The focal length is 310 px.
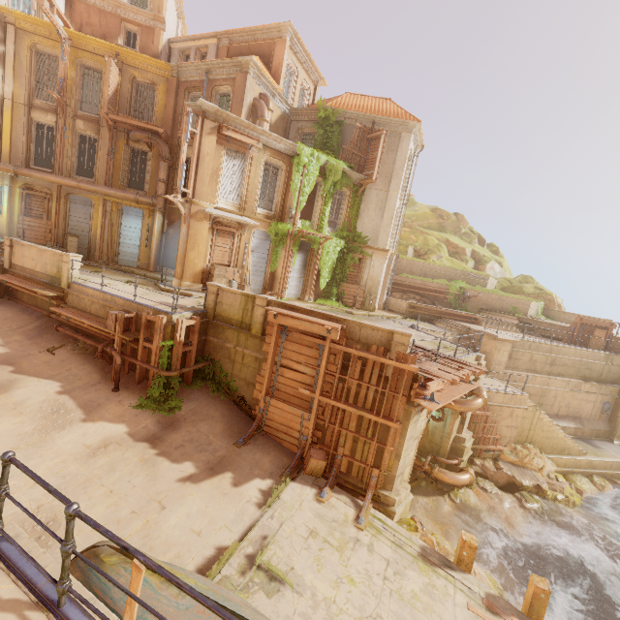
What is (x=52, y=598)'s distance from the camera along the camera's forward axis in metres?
2.71

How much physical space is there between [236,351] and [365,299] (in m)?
12.5

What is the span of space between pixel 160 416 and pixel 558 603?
15493 mm

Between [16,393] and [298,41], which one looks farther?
[298,41]

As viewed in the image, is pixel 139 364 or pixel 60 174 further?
pixel 60 174

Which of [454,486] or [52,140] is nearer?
[454,486]

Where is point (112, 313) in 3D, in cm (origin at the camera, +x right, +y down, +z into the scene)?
(-708, 12, 1113)

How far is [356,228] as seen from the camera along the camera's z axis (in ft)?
72.1

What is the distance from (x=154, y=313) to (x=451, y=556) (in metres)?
12.8

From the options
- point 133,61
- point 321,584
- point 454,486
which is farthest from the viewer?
point 133,61

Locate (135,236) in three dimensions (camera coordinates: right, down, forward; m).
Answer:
(-11.93, -4.99, 21.16)

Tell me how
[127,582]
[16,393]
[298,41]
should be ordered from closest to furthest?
[127,582]
[16,393]
[298,41]

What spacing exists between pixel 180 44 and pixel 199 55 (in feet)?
5.63

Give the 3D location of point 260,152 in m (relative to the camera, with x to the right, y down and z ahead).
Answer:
(-2.76, -8.70, 17.12)

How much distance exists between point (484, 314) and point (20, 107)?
34638 millimetres

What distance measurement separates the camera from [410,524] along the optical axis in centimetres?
997

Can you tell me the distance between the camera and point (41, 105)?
60.8 ft

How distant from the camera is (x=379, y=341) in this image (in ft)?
32.8

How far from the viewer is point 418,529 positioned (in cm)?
990

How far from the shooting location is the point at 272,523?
26.3ft

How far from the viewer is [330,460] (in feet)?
34.7

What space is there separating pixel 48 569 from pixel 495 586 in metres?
13.0

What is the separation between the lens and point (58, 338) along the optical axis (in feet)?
42.0
